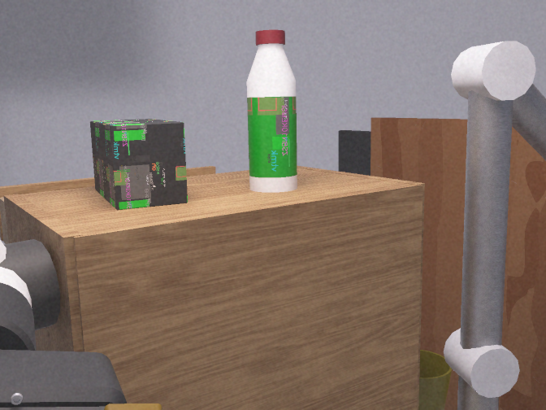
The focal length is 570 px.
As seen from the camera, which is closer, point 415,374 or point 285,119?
point 285,119

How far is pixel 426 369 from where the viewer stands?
846mm

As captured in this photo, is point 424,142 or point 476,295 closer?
point 476,295

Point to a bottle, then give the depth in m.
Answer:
(271, 116), 0.571 m

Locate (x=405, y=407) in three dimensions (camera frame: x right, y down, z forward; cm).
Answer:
(14.9, 22.8, 64.8)

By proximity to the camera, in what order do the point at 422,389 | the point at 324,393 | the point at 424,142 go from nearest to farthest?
the point at 324,393 < the point at 422,389 < the point at 424,142

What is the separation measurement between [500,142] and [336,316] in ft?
0.797

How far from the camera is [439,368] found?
2.726 feet

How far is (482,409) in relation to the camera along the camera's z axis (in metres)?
0.643

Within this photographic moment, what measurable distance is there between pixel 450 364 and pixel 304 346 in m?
0.220

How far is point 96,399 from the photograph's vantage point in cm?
25.9

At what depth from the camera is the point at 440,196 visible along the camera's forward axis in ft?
4.020

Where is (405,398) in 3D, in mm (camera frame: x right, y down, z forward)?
(148, 217, 646)

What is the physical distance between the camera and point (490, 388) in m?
0.628

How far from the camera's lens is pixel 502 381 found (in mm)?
629

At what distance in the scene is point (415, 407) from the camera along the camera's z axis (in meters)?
0.659

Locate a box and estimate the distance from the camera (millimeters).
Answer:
(140, 162), 509 millimeters

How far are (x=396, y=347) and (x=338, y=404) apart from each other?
91 mm

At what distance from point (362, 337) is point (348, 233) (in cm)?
11.5
